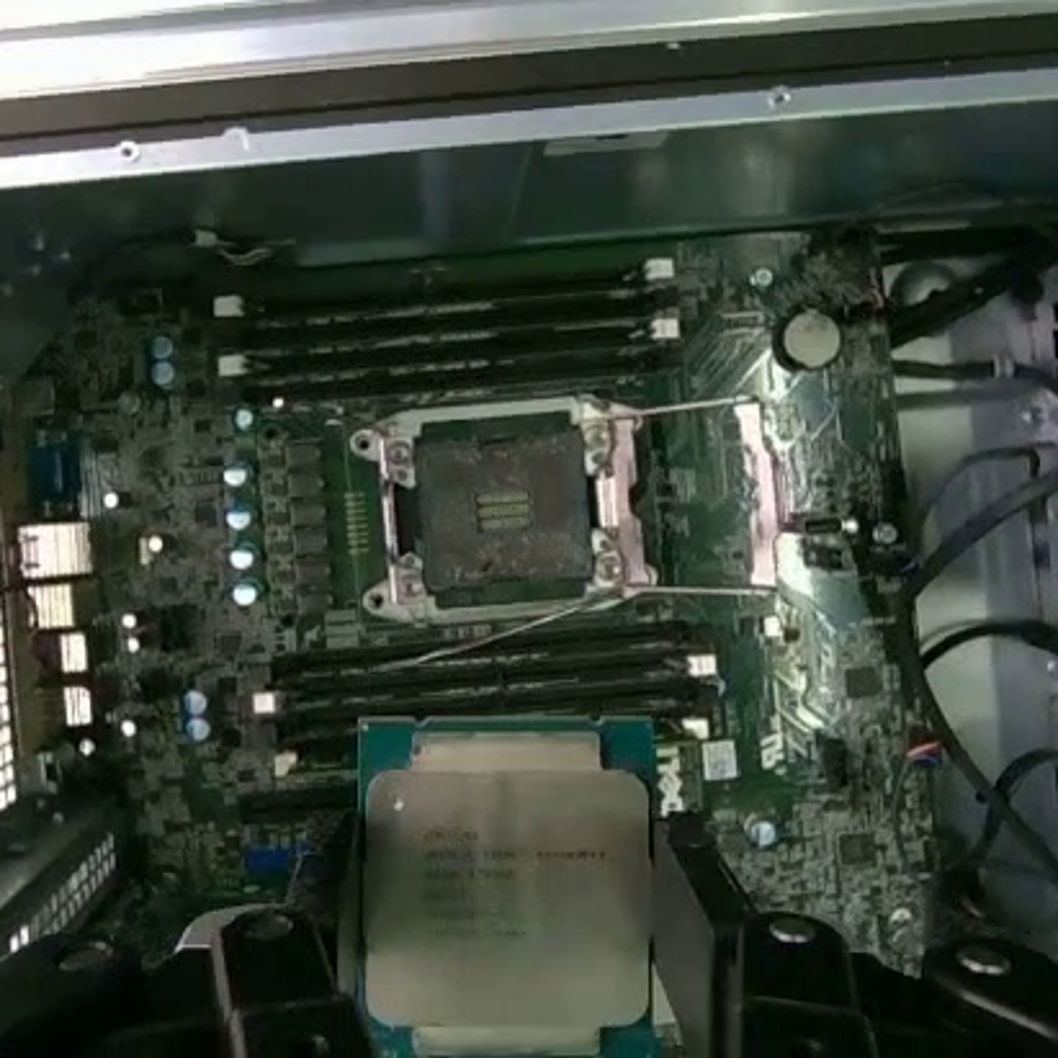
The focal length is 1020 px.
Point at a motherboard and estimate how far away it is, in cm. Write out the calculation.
Pixel: (580, 480)
Edges: (39, 632), (868, 598)
Span in the image = √((868 - 39)² + (632 - 598)²) = 830 px
Real span ≈ 28.7 cm
Depth = focal length × real span / span in the image = 1020 × 28.7 / 830 = 35.3 cm
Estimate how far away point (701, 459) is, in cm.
36.3
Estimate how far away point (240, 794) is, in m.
0.356
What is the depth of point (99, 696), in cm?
35.4
